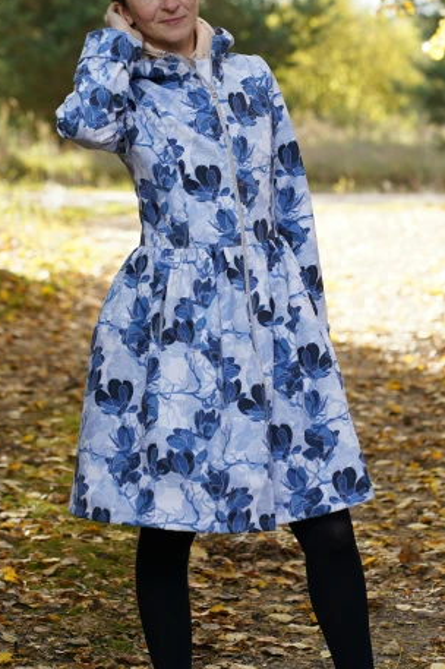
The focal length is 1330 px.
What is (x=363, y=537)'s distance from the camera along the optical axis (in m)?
5.29

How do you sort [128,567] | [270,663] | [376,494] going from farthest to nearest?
[376,494] → [128,567] → [270,663]

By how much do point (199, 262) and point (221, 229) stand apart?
9 cm

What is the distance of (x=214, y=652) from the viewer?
4.09 m

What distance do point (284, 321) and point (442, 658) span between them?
1473mm

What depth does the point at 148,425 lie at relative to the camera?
301cm

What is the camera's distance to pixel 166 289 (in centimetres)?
303

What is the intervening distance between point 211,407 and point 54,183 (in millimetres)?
20003

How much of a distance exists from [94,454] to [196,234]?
556mm

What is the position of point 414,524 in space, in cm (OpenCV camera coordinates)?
(77, 76, 542)

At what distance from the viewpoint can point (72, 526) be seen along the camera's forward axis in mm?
5281

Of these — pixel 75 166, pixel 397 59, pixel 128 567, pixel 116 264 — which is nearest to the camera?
pixel 128 567

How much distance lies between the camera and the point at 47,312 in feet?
33.8

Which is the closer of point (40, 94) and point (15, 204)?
point (15, 204)

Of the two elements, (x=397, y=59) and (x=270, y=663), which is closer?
(x=270, y=663)

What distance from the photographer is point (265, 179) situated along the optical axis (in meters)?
3.15

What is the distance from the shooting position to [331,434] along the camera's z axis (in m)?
3.07

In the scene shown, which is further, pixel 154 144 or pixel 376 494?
pixel 376 494

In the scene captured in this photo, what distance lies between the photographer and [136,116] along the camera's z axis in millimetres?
3105

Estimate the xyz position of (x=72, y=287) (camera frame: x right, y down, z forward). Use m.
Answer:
(-1.29, -0.40, 11.45)

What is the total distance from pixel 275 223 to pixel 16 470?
10.5ft

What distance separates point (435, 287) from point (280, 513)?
800 cm

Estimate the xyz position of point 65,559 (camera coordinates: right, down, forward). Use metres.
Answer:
(-0.57, 0.82, 4.85)
